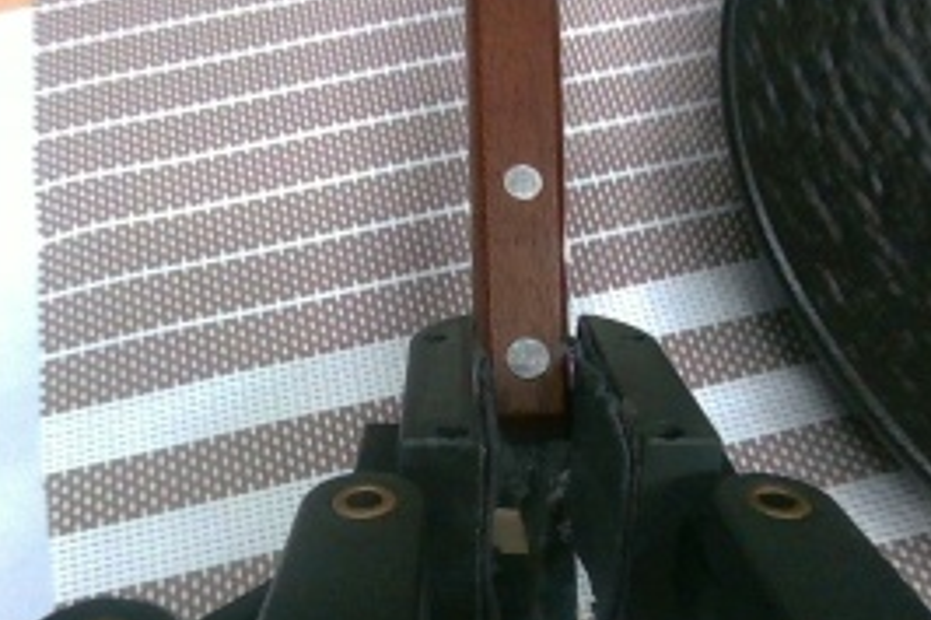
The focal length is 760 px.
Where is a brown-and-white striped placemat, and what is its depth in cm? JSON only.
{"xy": [250, 57], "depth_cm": 17.0}
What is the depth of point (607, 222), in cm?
15.2
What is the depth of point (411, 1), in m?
0.174
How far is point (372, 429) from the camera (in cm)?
9.4
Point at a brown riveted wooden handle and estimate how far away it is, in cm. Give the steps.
Pixel: (519, 313)
Edge pixels: (474, 179), (562, 177)
Size in pixels = √((562 − 474)² + (179 − 177)²) = 88 px
Real size ≈ 1.1 cm
Distance = focal length × real size / size in pixels = 760 × 1.1 / 88 = 9.5 cm
